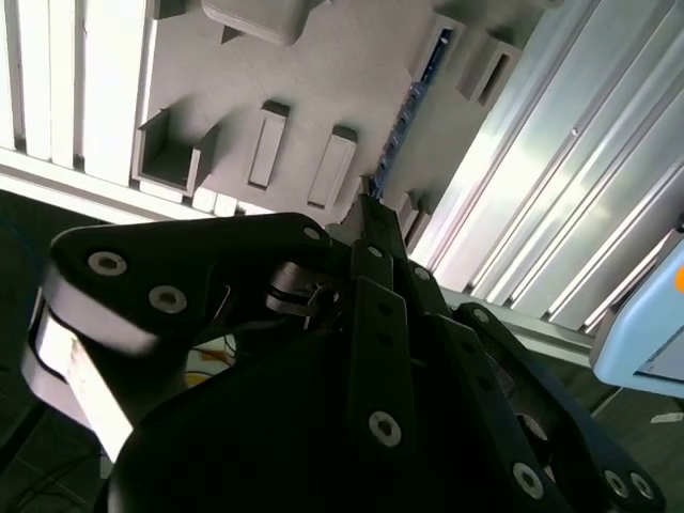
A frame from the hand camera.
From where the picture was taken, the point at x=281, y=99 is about 27 centimetres away.
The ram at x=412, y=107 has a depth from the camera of 25 centimetres.
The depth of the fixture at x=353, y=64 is 26 centimetres.
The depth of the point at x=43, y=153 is 30 centimetres.
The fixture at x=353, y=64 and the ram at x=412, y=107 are 4 centimetres apart.
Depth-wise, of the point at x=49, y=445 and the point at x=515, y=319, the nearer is the point at x=515, y=319.
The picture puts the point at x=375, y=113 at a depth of 27 centimetres.
